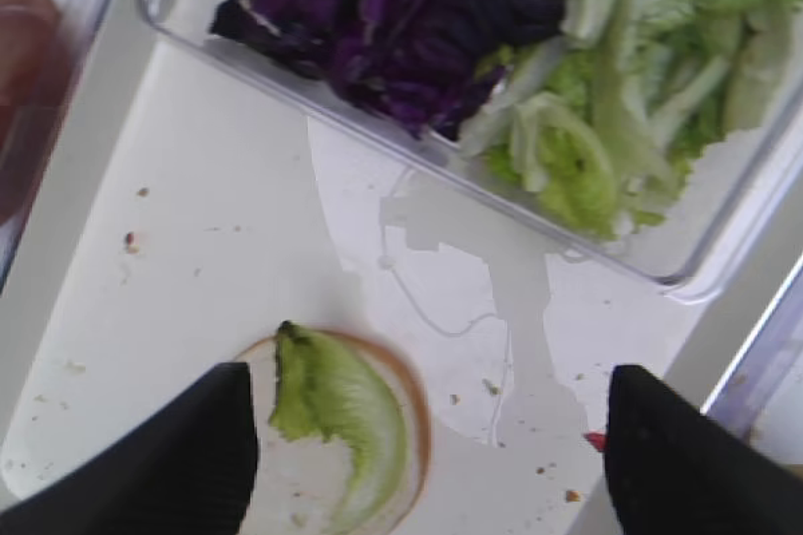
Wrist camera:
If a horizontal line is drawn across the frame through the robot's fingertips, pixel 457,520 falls below it.
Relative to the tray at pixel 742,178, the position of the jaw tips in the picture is lower.
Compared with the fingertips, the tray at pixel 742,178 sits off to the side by 114 millimeters right.
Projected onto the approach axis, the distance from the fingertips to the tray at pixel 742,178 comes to 130 millimeters.
